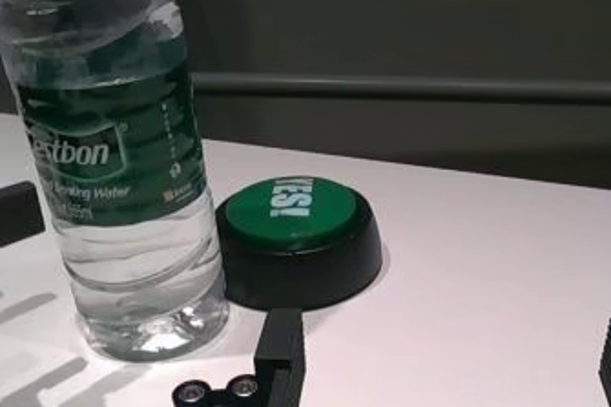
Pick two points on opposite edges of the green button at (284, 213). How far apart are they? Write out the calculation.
Actual size ~ 6.2 cm
Edge pixels: (227, 213), (352, 213)
Apparent size = 352 - 227 = 125 px
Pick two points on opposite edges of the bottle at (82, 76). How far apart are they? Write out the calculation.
Actual size ~ 5.9 cm
Edge pixels: (15, 89), (185, 58)
Apparent size = sqrt((185 - 15)**2 + (89 - 58)**2) = 173 px
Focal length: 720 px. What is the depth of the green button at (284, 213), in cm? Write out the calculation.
Distance = focal length * actual size / apparent size = 720 * 6.2 / 125 = 35.7 cm
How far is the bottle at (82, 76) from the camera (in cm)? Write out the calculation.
Distance = focal length * actual size / apparent size = 720 * 5.9 / 173 = 24.6 cm
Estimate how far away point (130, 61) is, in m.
0.247
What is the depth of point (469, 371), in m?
0.305
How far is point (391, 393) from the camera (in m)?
0.294
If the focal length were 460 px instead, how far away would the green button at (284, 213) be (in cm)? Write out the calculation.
Distance = focal length * actual size / apparent size = 460 * 6.2 / 125 = 22.8 cm
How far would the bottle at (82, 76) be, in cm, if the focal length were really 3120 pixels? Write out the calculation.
Distance = focal length * actual size / apparent size = 3120 * 5.9 / 173 = 106.4 cm
